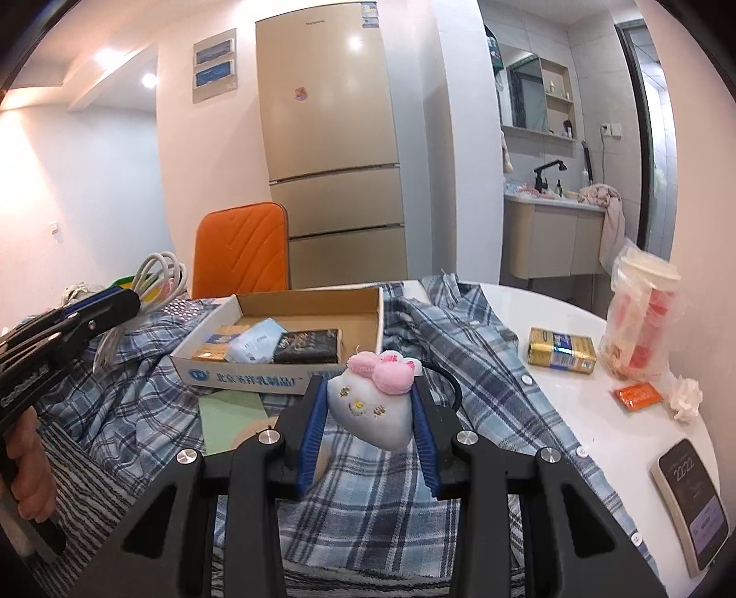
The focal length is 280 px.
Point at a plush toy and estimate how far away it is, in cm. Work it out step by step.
Position in the image: (369, 399)
Edge pixels: (365, 441), (377, 354)
Size in pixels = sqrt((377 - 365)^2 + (441 - 354)^2) = 88 px
Real size ≈ 3.8 cm
Distance from the camera = focal length * real size / size in pixels = 280 * 3.8 / 88 = 12.1 cm
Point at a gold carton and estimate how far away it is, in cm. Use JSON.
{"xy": [550, 349], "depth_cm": 26.8}
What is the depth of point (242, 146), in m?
1.343
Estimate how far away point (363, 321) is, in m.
0.404
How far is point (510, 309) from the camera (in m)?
0.403
